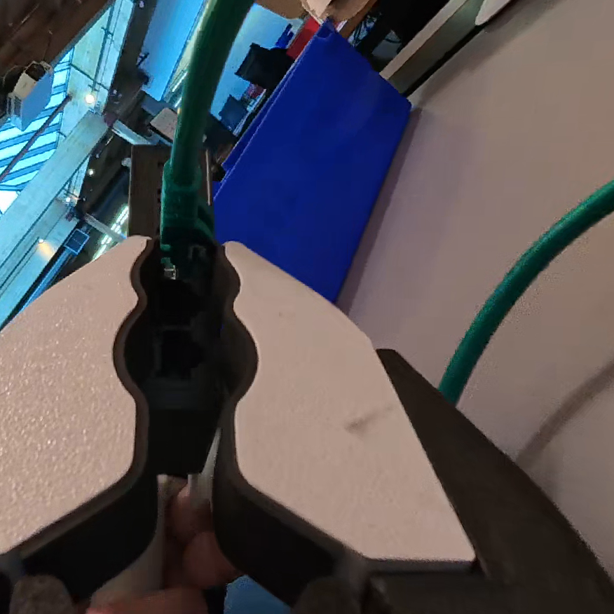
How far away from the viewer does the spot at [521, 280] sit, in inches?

Roughly 7.2 inches.

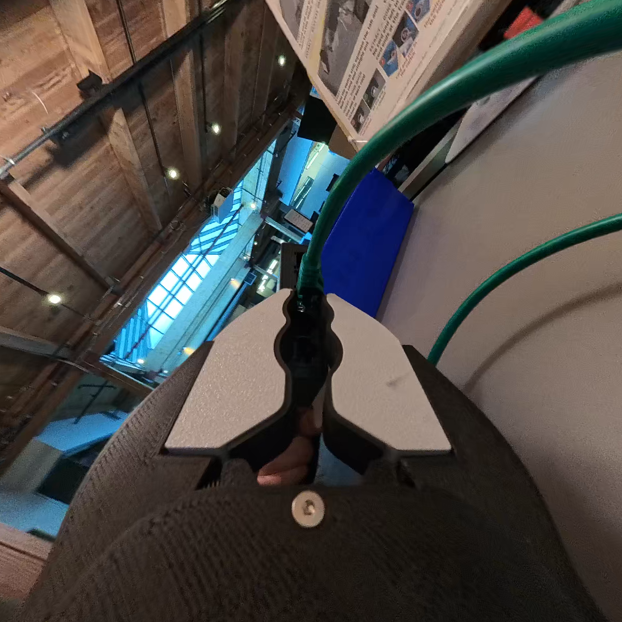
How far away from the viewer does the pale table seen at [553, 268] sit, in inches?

Roughly 6.1 inches.

